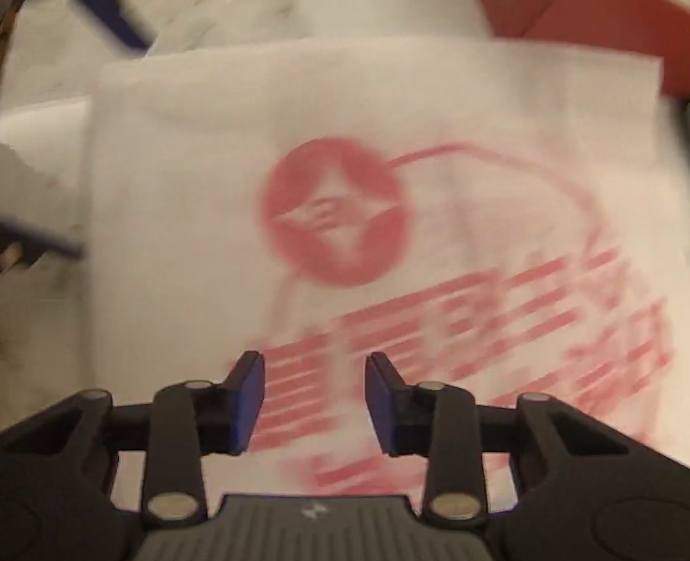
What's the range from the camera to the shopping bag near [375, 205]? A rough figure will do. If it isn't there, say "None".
23 cm

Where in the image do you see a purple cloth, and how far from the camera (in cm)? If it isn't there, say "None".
None

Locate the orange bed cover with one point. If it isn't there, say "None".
None

